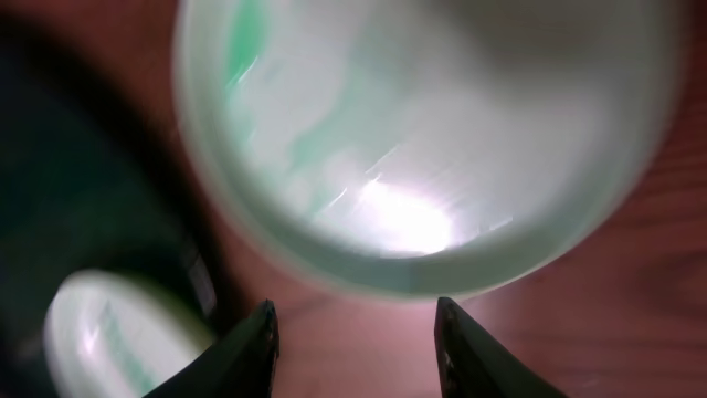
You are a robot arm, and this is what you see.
Query: What's the spatial distance between the spot at pixel (312, 315) and the spot at pixel (471, 91), in inches?
Result: 6.4
Query: Can you see whether the spot at pixel (235, 239) or the spot at pixel (471, 91) is farther from the camera?
Result: spot at pixel (235, 239)
Query: which one closer to camera, the spot at pixel (127, 232) or the spot at pixel (426, 136)?
Result: spot at pixel (426, 136)
Query: Is it more than 4 inches from the camera to the spot at pixel (312, 315)? Yes or no?
Result: yes
Query: How far into the scene is the spot at pixel (213, 112), counting from the camera, in inches?
Result: 7.0
